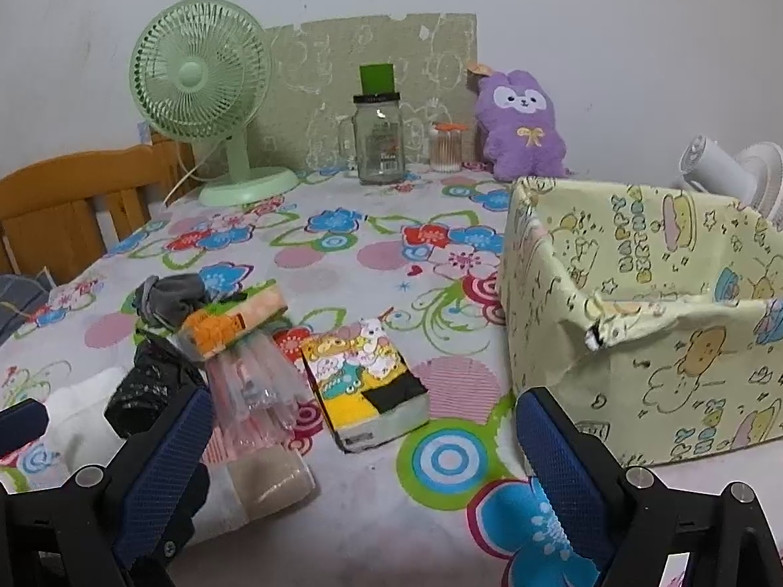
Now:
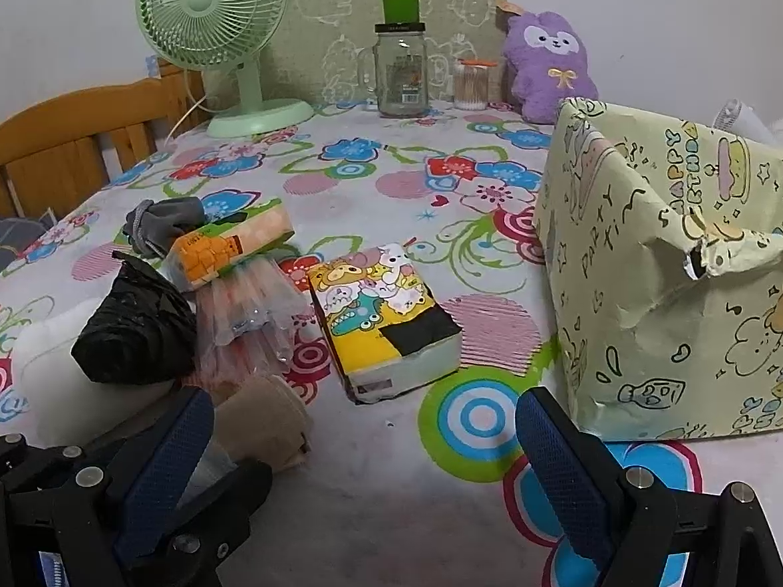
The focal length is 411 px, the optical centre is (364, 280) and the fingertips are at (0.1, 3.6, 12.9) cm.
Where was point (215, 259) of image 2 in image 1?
[223, 335]
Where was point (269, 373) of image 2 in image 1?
[277, 439]
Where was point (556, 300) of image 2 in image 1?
[511, 359]
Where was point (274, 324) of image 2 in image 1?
[280, 401]
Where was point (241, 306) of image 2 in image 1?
[247, 377]
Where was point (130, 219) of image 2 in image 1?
[139, 293]
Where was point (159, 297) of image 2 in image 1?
[178, 370]
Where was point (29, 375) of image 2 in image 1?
[61, 434]
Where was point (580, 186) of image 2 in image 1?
[522, 267]
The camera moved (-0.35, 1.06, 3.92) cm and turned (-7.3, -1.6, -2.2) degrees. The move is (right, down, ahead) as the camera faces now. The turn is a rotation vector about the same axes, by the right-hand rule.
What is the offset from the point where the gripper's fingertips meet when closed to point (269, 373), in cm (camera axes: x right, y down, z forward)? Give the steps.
Match in image 1: (277, 439)
Lens distortion: too large to triangulate
Estimated depth ≈ 15.6 cm
Right of the camera ≈ -3.7 cm
Down from the camera ≈ 3.7 cm
Offset = (right, down, depth) - fingertips = (-3.7, 3.7, 15.6) - (0.1, 3.6, 12.9) = (-3.8, 0.1, 2.7) cm
Between the fingers? no
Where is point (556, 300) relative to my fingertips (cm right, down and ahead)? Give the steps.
Match in image 1: (511, 359)
Lens distortion: too large to triangulate
Estimated depth ≈ 18.1 cm
Right of the camera ≈ 9.2 cm
Down from the camera ≈ 1.0 cm
Offset = (right, down, depth) - fingertips = (9.2, 1.0, 18.1) - (0.1, 3.6, 12.9) = (9.1, -2.6, 5.2) cm
Between the fingers? no
